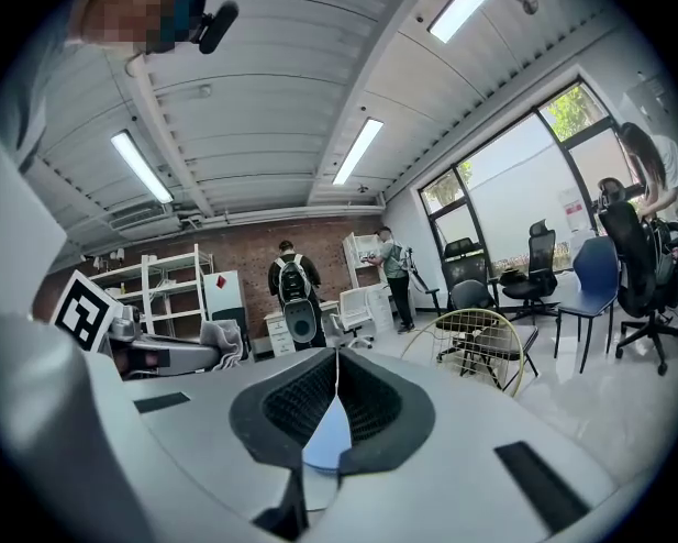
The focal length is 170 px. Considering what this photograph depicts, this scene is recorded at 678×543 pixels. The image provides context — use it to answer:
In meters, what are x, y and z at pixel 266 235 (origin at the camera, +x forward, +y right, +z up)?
(3.046, -1.411, 0.692)

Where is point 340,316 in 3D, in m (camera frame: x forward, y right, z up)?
(2.269, 0.016, -0.618)

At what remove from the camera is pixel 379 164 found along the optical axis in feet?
8.590

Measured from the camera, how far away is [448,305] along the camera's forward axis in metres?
1.603

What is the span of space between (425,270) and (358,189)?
2.042 metres

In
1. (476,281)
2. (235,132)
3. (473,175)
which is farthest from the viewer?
(473,175)

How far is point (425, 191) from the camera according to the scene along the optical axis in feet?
9.969

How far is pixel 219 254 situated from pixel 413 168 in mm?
4026

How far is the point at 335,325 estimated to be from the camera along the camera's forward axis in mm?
2439

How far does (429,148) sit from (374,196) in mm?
1686

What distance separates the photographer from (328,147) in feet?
5.987

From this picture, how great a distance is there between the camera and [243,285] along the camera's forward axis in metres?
2.768

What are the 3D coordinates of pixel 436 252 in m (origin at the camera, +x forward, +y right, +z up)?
(2.988, 1.921, 0.371)

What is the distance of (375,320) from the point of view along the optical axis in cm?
280.4

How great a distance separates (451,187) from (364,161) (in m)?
1.653

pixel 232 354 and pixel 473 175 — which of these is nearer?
pixel 232 354

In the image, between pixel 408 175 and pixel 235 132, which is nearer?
pixel 235 132

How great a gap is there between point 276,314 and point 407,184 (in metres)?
3.452

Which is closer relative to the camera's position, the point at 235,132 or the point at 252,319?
the point at 235,132

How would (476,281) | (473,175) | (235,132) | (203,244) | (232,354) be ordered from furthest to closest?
(203,244), (473,175), (235,132), (476,281), (232,354)

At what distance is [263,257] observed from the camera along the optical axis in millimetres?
2961

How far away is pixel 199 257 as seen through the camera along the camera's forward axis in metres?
2.266

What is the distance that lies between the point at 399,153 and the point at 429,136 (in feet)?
1.841
